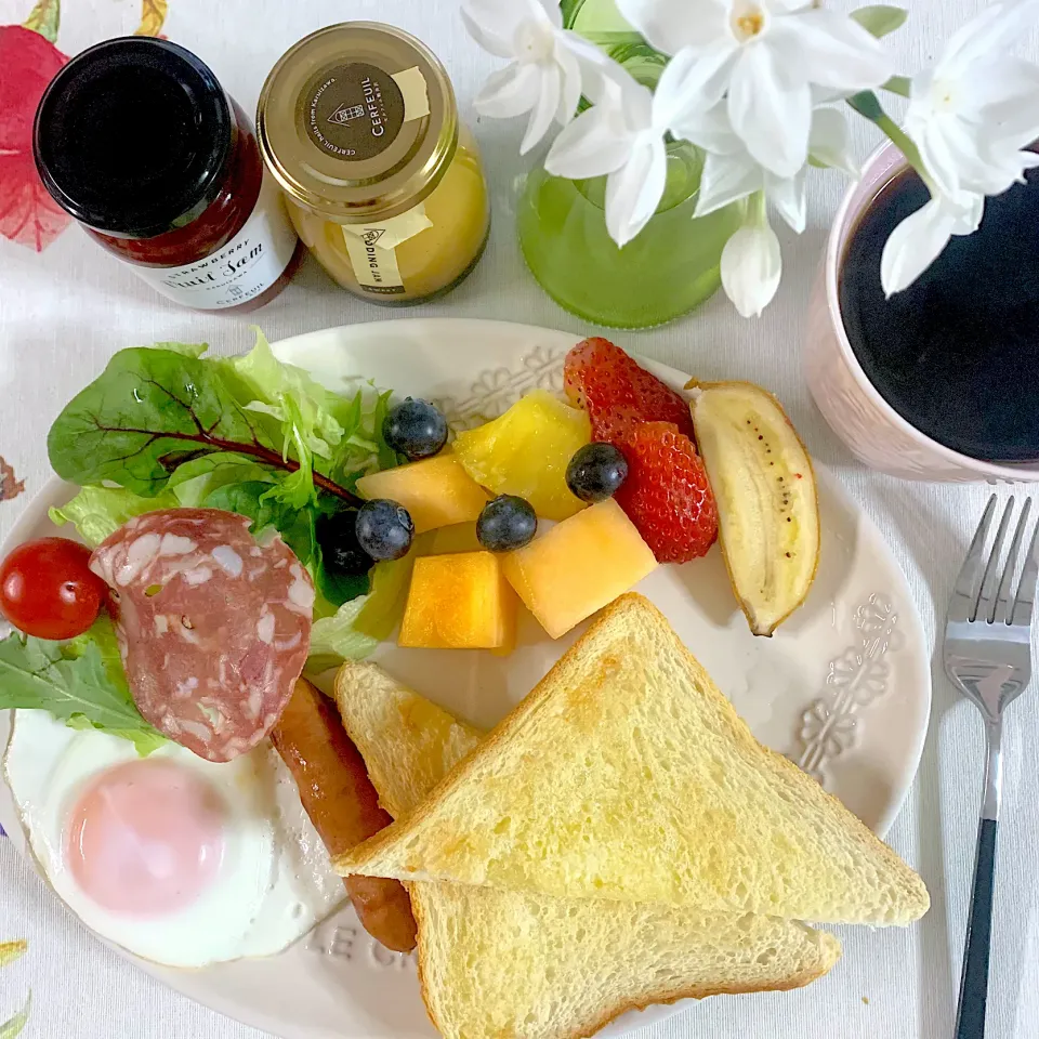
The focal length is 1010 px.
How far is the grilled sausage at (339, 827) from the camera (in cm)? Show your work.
Opposite edges: (291, 697), (413, 950)
Physical size ≈ 8.3 cm
Apparent size = √((413 - 291)² + (950 - 697)²) = 281 px
Depth = focal length · physical size / apparent size = 1010 · 8.3 / 281 = 29.8 cm
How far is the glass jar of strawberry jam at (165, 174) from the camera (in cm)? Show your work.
Opposite edges: (64, 65), (284, 286)
Physical size ≈ 7.6 cm
Apparent size = √((284 - 64)² + (286 - 65)²) = 312 px
Depth = focal length · physical size / apparent size = 1010 · 7.6 / 312 = 24.6 cm
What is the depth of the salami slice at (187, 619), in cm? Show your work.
Opposite edges: (206, 508), (206, 760)
Physical size ≈ 7.0 cm
Apparent size = 760 - 508 = 252 px
Depth = focal length · physical size / apparent size = 1010 · 7.0 / 252 = 28.1 cm
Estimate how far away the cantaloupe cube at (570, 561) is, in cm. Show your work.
Opposite edges: (522, 601), (634, 525)
Physical size ≈ 3.8 cm
Apparent size = √((634 - 522)² + (601 - 525)²) = 135 px
Depth = focal length · physical size / apparent size = 1010 · 3.8 / 135 = 28.4 cm
